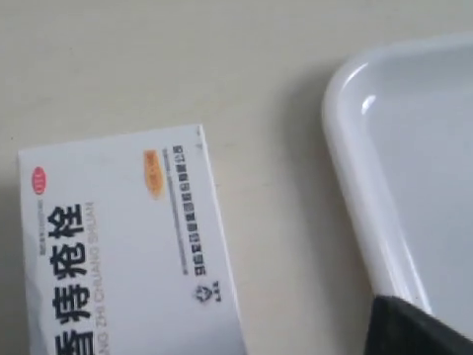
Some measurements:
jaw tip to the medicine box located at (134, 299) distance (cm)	1.8
